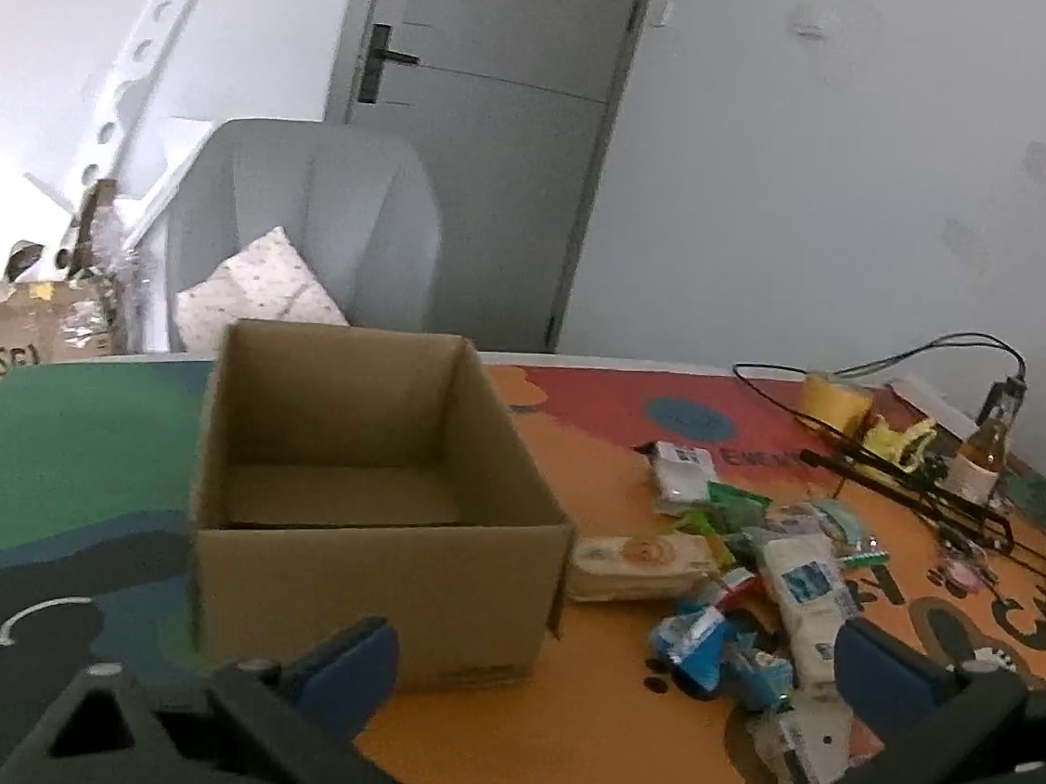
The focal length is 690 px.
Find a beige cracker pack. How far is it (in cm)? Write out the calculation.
Pixel: (639, 570)
Opposite edges: (641, 537), (644, 600)
Span in the image = √((644 - 641)² + (600 - 537)²) = 63 px
Actual span ≈ 3.8 cm
Depth = focal length × actual span / span in the image = 690 × 3.8 / 63 = 41.6 cm
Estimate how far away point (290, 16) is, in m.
1.43
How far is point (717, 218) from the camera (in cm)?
157.8
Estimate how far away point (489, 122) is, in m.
1.87
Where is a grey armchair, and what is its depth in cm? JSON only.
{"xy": [310, 231], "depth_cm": 105.5}
